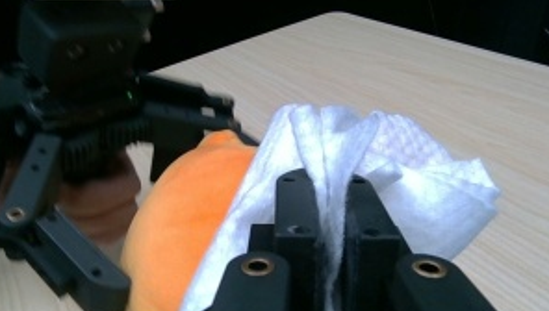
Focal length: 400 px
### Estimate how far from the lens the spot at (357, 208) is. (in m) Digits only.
0.082

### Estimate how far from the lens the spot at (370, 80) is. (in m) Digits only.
0.459

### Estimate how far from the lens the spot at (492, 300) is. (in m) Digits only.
0.220

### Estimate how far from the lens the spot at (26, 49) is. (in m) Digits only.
0.177

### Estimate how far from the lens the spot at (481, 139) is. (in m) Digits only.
0.345

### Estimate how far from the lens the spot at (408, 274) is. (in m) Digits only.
0.064

